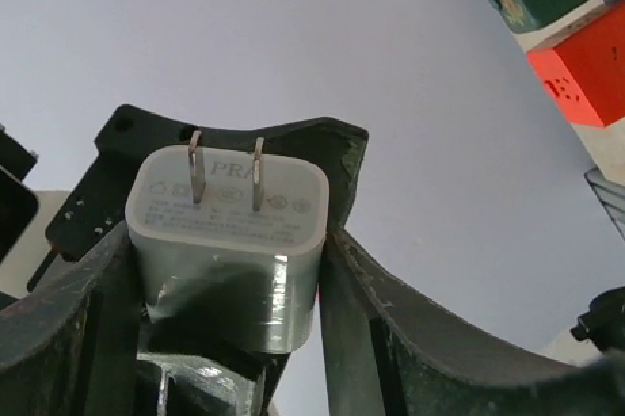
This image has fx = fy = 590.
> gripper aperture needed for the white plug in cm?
Best guess: 3.9 cm.
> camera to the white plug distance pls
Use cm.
That's 11.7 cm.
